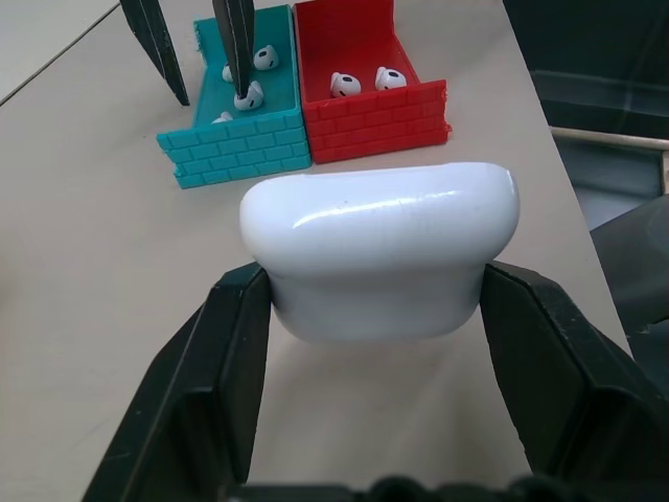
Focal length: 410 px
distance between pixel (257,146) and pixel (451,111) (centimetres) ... 11
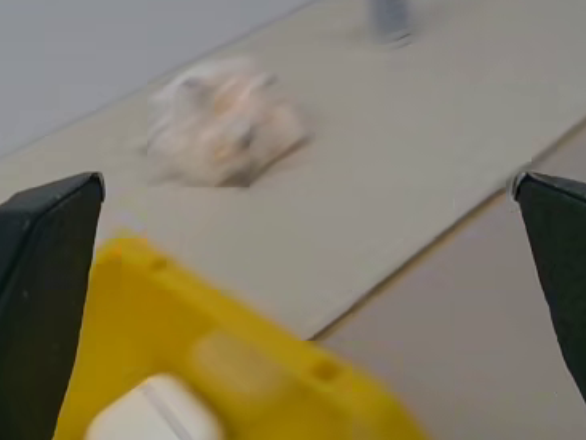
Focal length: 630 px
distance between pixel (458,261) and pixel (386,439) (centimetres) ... 16
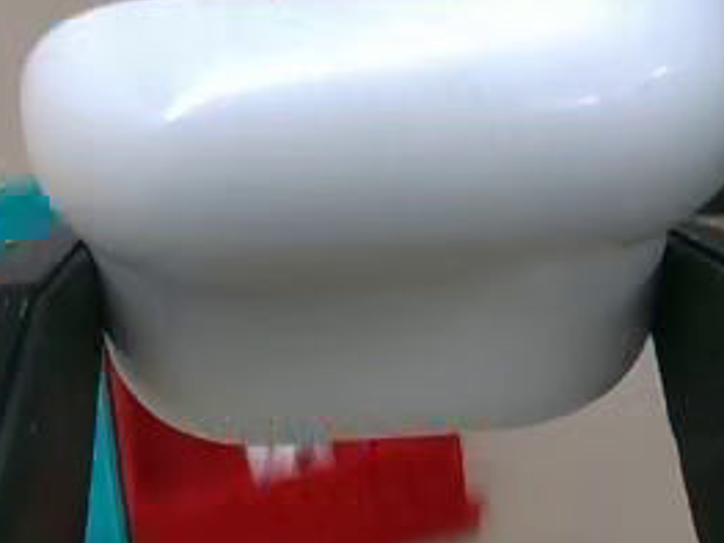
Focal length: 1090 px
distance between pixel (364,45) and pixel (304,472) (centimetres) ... 15
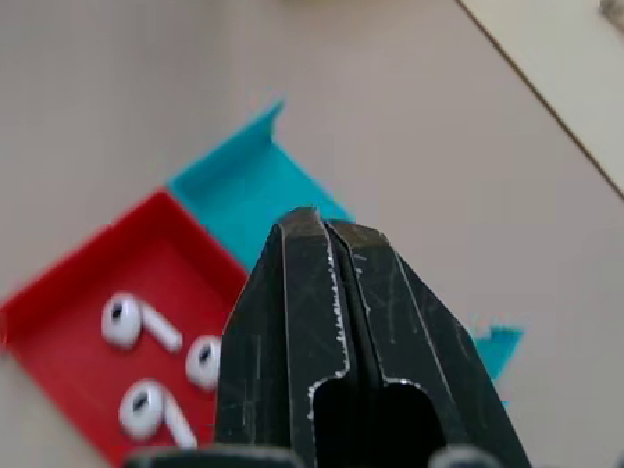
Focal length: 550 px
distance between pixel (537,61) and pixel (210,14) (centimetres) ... 22
